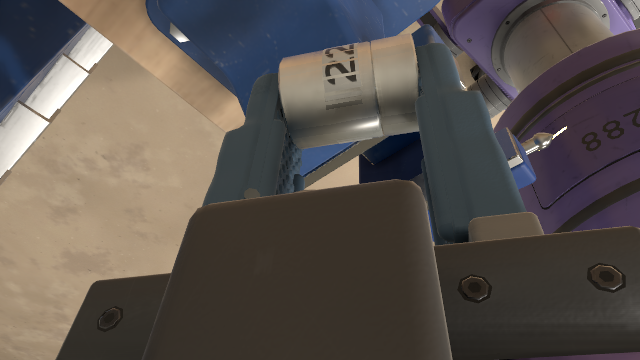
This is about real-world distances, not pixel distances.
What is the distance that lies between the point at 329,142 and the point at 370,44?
3.3cm

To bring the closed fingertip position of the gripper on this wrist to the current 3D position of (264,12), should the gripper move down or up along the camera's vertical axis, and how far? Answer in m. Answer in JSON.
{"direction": "up", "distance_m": 0.058}

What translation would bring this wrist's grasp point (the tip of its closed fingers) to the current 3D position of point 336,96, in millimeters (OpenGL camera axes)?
(-7, -4, 21)

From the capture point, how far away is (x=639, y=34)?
1.589 feet

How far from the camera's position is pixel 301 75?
0.137 m

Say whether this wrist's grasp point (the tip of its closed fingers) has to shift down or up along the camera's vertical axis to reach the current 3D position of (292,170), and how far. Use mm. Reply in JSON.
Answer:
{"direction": "down", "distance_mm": 26}

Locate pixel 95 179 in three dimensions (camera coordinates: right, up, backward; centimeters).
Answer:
(-84.1, 0.2, -169.2)

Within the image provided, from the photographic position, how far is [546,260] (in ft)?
0.221

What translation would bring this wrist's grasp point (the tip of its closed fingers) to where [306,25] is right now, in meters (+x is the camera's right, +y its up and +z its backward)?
(-0.019, 0.050, -0.077)

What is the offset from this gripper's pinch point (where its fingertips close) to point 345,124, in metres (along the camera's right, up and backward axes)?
(-0.004, -0.012, 0.017)

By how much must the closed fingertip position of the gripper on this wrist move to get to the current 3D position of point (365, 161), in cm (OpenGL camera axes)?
(2.2, -1.6, -17.8)

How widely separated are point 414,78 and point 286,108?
1.53 inches

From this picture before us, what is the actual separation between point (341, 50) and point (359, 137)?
2.7 cm

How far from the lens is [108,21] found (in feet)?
1.058

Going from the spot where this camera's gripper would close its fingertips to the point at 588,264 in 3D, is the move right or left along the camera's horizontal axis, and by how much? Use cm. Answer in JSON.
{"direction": "right", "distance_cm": 2.7}

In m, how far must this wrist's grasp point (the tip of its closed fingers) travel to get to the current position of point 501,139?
0.121

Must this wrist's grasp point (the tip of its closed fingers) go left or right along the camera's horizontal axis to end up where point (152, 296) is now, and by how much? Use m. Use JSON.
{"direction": "left", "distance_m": 0.041}

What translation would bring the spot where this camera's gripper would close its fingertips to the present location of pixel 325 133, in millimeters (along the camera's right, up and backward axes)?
(-10, -15, 13)

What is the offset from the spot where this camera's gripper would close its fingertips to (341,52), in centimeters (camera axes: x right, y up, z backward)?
(-0.5, 1.0, 1.7)

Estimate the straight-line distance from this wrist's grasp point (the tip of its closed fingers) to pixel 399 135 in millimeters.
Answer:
152
